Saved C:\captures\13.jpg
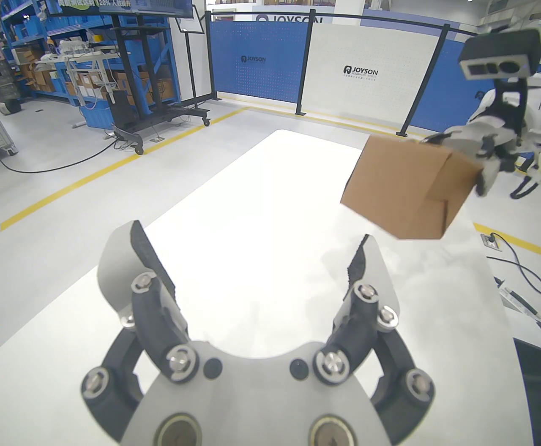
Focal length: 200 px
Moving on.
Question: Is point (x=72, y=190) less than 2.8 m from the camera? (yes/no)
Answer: yes

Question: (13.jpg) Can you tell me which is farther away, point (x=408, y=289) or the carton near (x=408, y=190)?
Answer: point (x=408, y=289)

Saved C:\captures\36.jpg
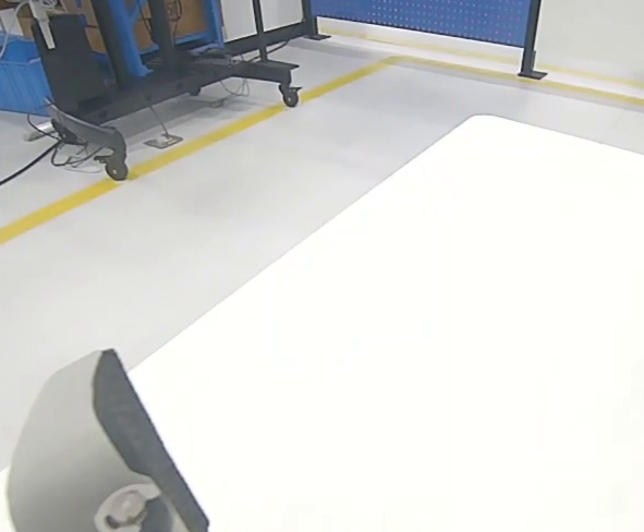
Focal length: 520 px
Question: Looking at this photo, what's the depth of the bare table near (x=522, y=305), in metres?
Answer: 0.419

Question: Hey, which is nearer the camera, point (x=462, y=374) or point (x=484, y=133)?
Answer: point (x=462, y=374)

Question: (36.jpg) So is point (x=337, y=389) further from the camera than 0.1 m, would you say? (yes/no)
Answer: yes

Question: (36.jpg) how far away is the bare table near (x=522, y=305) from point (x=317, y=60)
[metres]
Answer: 3.258

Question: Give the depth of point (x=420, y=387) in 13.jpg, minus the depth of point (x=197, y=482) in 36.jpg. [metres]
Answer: -0.231

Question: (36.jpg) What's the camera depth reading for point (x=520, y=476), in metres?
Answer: 0.280

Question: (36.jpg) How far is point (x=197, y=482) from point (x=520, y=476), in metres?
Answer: 0.186

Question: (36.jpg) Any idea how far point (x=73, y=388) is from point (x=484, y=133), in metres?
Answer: 0.710

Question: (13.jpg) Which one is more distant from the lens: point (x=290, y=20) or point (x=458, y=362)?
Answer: point (x=290, y=20)

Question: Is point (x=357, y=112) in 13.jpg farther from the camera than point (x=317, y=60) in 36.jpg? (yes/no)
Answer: no

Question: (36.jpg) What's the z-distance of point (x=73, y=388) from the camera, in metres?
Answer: 0.097

